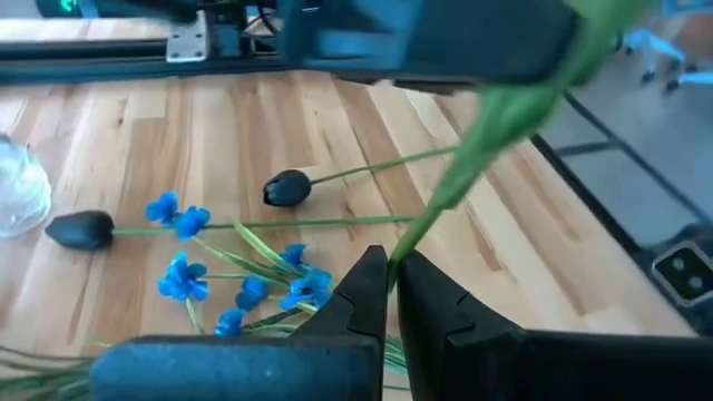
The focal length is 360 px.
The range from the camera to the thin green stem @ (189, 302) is 11.2 inches.
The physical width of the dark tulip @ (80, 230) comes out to 1.2 inches.
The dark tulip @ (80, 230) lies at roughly 11.4 inches from the camera.
